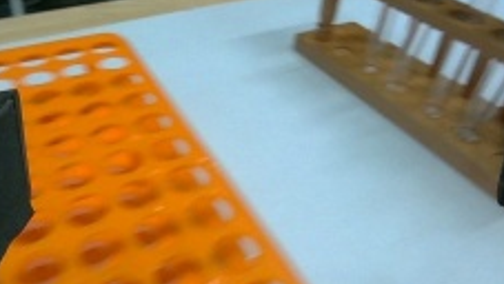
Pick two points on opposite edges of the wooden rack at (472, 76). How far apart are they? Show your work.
Real size ≈ 8.9 cm
Edge pixels: (438, 155), (497, 20)
Apparent size = √((497 - 438)² + (155 - 20)²) = 147 px
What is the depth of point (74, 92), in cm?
27.5
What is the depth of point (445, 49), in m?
0.35
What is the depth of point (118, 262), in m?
0.18
